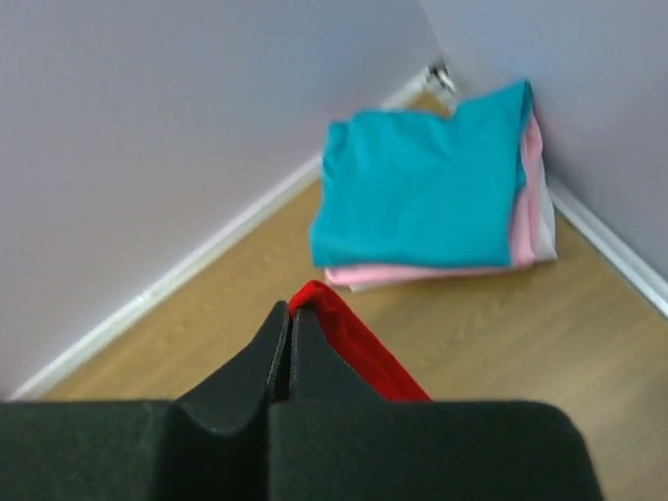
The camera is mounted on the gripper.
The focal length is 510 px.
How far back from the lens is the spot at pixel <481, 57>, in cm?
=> 57.7 centimetres
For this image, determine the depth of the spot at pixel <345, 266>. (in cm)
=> 59.1 centimetres
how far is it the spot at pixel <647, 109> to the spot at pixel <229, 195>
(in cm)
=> 50.3 centimetres
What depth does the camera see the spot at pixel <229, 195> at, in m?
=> 0.710 metres
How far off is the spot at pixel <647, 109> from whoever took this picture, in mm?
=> 370 millimetres
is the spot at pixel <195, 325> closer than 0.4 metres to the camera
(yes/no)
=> No
